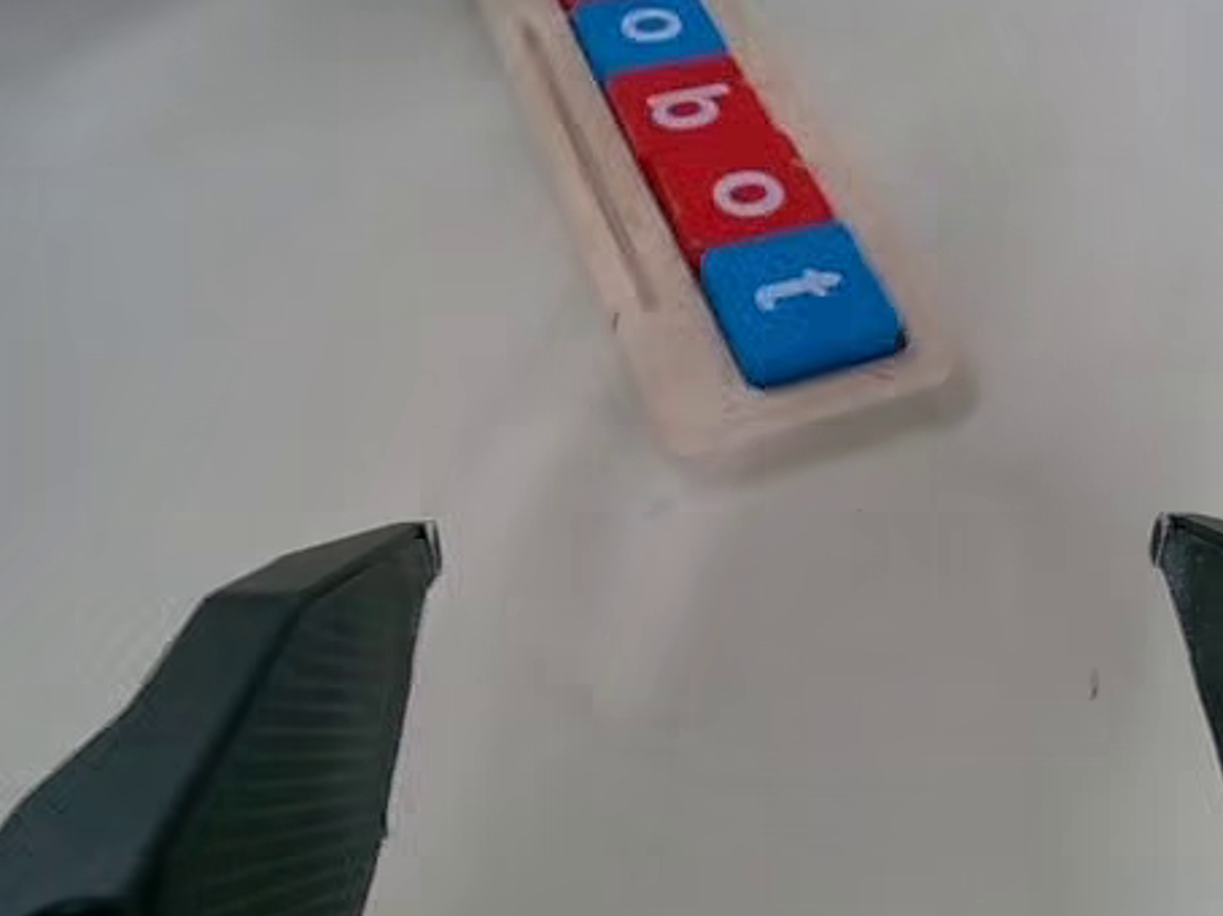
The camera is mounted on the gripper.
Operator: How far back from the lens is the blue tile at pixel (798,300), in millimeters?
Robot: 194 mm.
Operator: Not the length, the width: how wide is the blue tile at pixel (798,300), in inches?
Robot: The blue tile at pixel (798,300): about 1.2 in.
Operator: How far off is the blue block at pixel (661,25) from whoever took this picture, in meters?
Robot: I'd say 0.243 m.
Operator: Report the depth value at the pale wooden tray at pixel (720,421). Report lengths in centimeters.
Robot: Close to 18.5 cm.
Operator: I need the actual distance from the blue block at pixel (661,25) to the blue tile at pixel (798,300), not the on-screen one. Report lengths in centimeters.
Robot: 9.1 cm or so.
